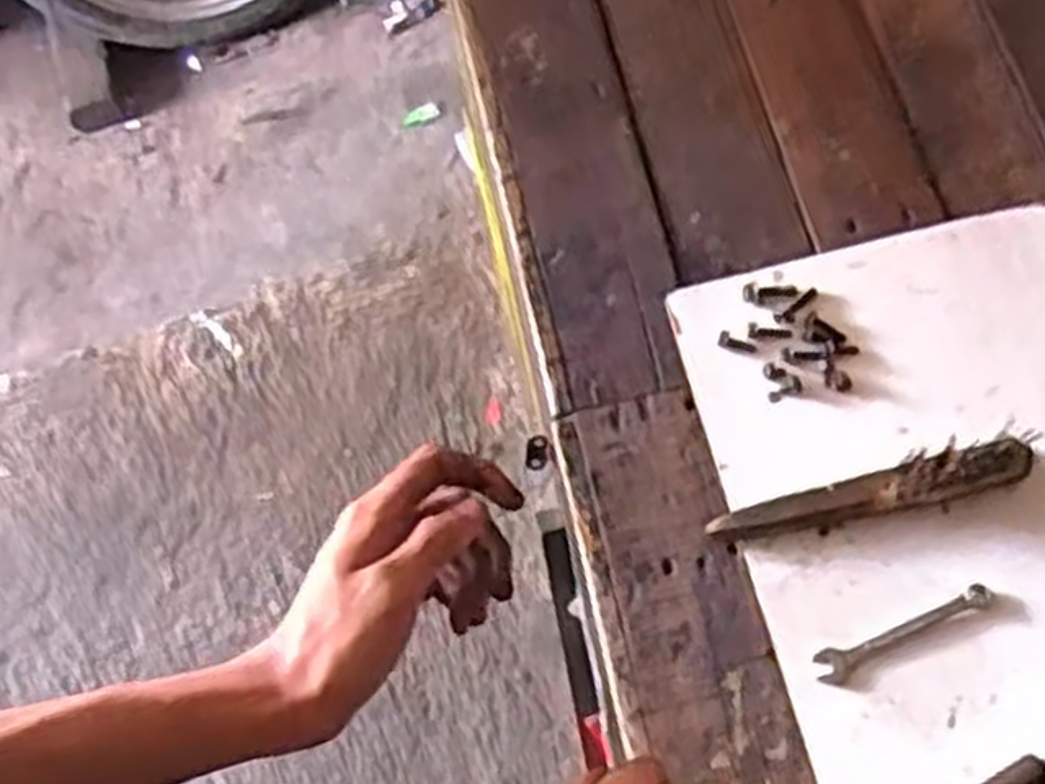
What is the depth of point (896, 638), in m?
0.738
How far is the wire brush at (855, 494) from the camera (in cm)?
75.8
